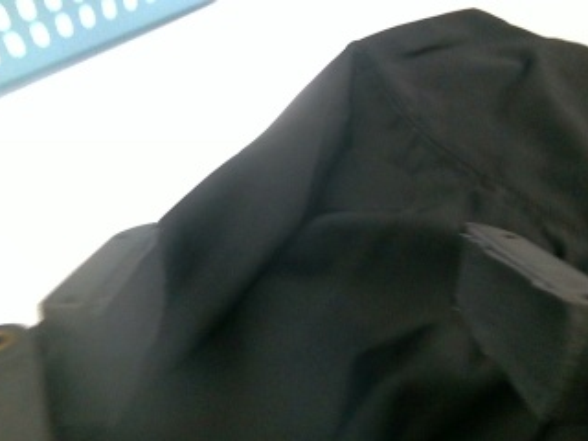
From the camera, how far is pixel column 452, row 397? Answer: 10.6 centimeters
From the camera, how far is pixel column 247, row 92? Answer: 22.6 centimeters
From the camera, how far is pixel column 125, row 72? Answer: 23.7 centimeters
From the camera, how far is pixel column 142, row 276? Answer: 8.0 centimeters
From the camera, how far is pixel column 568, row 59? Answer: 22.1 centimeters
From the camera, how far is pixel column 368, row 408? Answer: 11.5 centimeters
